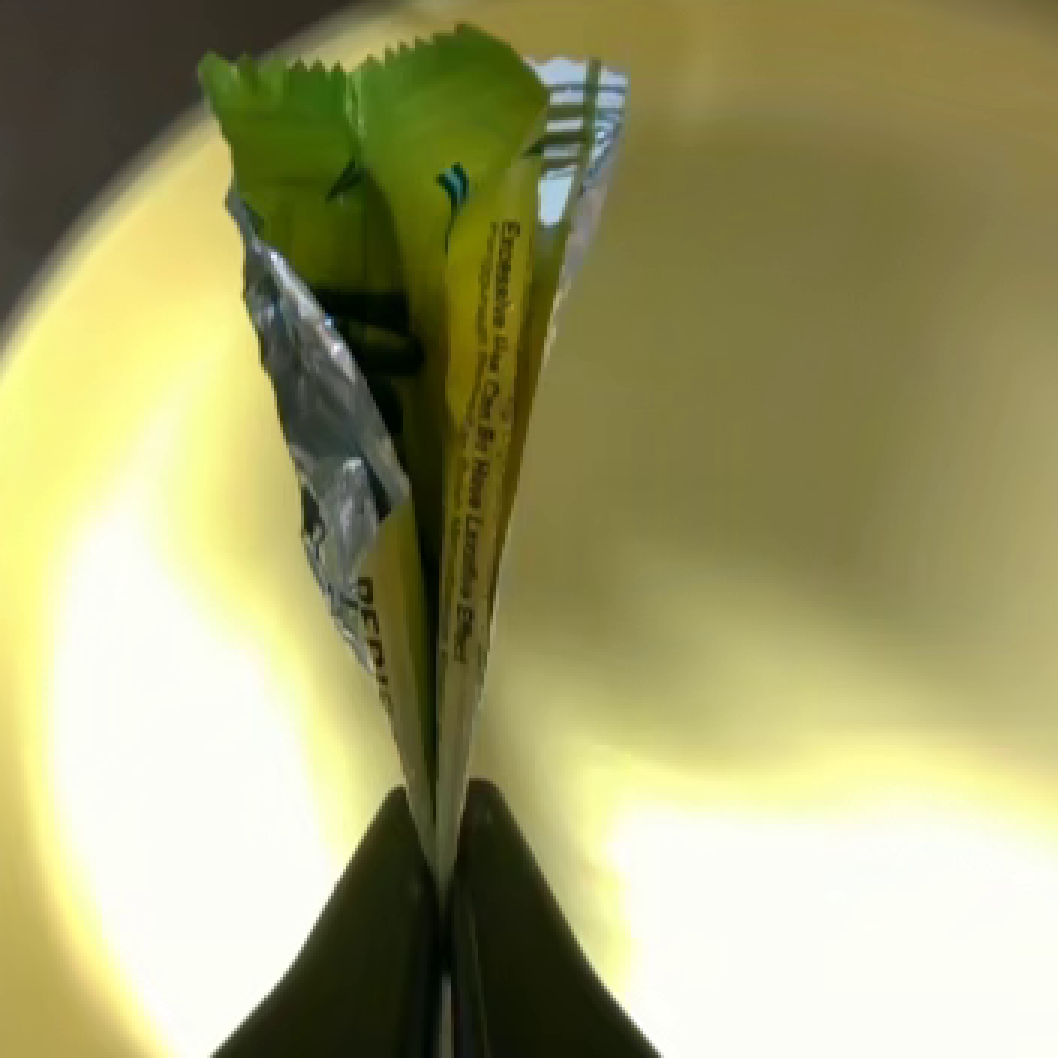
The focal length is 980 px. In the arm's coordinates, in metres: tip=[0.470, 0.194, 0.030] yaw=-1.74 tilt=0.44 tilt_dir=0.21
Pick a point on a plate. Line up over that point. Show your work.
Plate: pixel (942, 731)
Where the gripper would land: (470, 780)
Error right in the picture ≈ 0.056 m
Error up in the picture ≈ 0.010 m
Picture right, in the arm's axes = (cos(yaw), sin(yaw)) = (cos(-1.74), sin(-1.74)) = (-0.168, -0.986)
Picture up, in the arm's axes = (-sin(yaw), cos(yaw)) = (0.986, -0.168)
Move = error right * picture right + error up * picture up = 0.056 * (-0.168, -0.986) + 0.010 * (0.986, -0.168) = (0.000, -0.057) m
Goal = tip + move = (0.470, 0.194) + (0.000, -0.057) = (0.470, 0.137) m
Length of the move = sqrt(0.000^2 + (-0.057)^2) = 0.057 m
Lined up before moving (within 0.02 m)? 0.057 >= 0.02, so no
